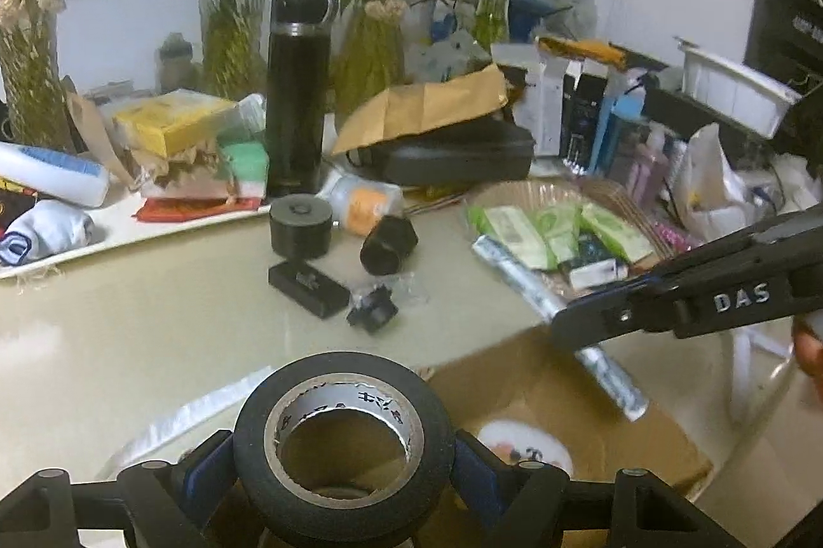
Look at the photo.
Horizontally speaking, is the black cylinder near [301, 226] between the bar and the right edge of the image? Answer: no
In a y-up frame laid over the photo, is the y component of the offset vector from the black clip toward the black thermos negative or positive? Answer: positive
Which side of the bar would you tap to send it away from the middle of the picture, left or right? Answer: left
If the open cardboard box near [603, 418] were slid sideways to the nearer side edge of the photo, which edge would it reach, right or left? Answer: right
